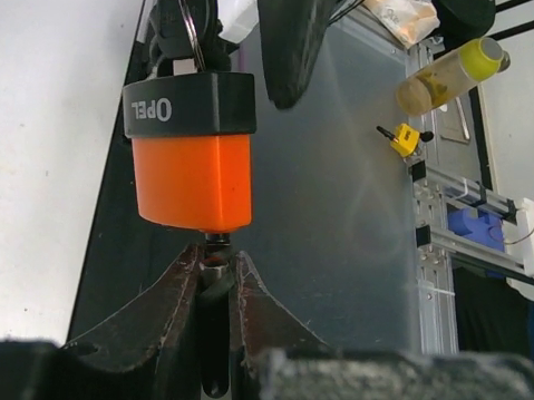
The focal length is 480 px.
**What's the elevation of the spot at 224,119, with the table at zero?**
It's 404 mm up.

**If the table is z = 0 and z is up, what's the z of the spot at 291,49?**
It's 422 mm up.

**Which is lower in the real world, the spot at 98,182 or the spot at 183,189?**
It's the spot at 98,182.

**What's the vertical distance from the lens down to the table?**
It's 499 mm up.

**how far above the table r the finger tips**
The tips are 371 mm up.

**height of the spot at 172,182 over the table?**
It's 385 mm up.

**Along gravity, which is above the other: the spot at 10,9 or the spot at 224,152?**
It's the spot at 224,152.

